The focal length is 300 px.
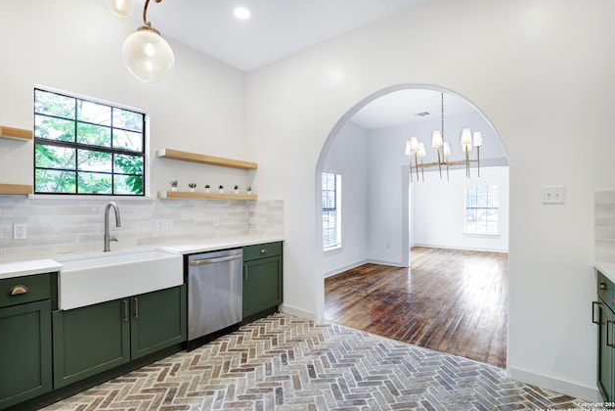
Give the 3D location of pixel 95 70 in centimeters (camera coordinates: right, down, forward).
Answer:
(-191, -121, 272)

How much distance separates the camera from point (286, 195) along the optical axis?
3.72 meters

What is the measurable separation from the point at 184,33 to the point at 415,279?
5142 mm

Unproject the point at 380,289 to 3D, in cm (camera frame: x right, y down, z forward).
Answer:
(118, 134, 486)

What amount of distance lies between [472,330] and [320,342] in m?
1.67

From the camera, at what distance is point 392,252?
22.0 ft

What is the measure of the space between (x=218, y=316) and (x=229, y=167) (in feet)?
6.07

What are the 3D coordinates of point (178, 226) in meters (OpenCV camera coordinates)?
(-1.43, 0.23, 3.34)

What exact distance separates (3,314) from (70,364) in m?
0.54

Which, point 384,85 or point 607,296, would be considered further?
point 384,85

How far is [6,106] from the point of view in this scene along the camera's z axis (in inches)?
88.7

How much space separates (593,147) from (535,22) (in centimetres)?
100

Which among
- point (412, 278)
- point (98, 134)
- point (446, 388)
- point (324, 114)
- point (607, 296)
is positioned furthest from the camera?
point (412, 278)

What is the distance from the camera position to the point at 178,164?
3.36m

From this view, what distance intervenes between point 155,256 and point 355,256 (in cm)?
449

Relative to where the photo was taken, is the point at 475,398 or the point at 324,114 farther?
the point at 324,114

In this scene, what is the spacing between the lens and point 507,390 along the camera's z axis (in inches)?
85.3

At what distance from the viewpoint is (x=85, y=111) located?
9.04 feet

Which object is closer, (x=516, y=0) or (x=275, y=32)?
(x=516, y=0)

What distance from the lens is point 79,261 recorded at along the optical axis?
2484mm

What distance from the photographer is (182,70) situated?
3.41 meters

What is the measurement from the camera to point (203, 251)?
2.82 m

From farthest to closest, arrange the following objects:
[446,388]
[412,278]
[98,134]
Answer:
[412,278] > [98,134] > [446,388]
